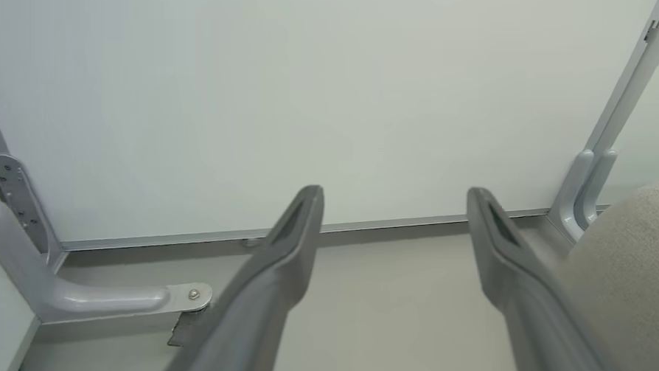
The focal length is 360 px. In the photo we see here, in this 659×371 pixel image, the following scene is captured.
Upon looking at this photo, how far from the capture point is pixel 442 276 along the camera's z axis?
0.687m

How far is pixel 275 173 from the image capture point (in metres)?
0.596

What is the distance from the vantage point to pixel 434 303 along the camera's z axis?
2.096 ft

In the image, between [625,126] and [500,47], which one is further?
[625,126]

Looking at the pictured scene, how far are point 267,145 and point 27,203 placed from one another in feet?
1.124

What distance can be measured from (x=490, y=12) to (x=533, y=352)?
55.1 centimetres

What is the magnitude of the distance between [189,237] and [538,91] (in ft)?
2.157

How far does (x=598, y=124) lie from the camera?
0.641m

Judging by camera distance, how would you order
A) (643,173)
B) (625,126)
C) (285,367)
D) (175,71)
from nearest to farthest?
(175,71) → (285,367) → (625,126) → (643,173)

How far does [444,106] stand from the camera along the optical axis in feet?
1.863

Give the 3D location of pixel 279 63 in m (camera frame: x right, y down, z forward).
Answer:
(-0.065, -0.165, 0.493)

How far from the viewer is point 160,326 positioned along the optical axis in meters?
0.590

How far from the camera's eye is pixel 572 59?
1.797 feet

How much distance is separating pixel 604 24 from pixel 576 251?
1.254 feet

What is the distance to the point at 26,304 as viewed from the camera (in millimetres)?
485

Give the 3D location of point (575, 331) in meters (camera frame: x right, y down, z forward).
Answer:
(0.043, 0.026, 0.057)

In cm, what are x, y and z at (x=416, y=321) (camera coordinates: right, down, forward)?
(15.3, 23.7, 60.9)

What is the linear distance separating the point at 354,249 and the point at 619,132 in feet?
1.992

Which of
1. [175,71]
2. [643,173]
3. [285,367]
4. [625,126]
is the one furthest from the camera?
[643,173]

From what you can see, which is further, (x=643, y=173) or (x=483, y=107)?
(x=643, y=173)

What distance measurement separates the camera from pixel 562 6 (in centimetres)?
49.3

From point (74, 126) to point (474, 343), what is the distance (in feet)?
2.206

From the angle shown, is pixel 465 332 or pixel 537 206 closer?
pixel 465 332
